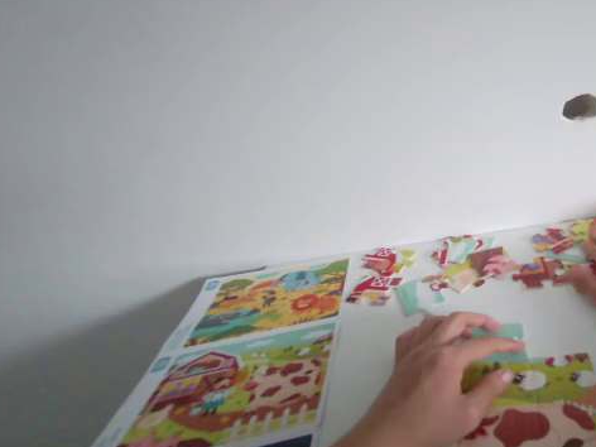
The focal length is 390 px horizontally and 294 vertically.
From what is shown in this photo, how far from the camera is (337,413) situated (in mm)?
383

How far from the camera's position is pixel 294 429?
392mm

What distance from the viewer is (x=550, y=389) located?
1.000ft

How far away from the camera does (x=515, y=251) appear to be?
445 mm

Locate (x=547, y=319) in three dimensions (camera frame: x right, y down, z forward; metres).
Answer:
(0.224, 0.132, 0.352)

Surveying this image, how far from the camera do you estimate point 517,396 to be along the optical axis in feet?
1.031

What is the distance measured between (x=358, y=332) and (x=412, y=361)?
4.53 inches

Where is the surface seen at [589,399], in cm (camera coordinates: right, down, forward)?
(21.2, 18.8, 28.2)

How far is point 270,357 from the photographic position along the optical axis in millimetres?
472

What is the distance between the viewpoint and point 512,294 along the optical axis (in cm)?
39.7

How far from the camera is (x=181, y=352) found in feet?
1.747

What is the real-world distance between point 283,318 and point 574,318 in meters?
0.307

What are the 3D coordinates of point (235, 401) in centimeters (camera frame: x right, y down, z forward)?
(-3.6, 19.5, 44.6)

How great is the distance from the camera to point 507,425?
0.303 meters

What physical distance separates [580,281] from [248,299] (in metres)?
0.381
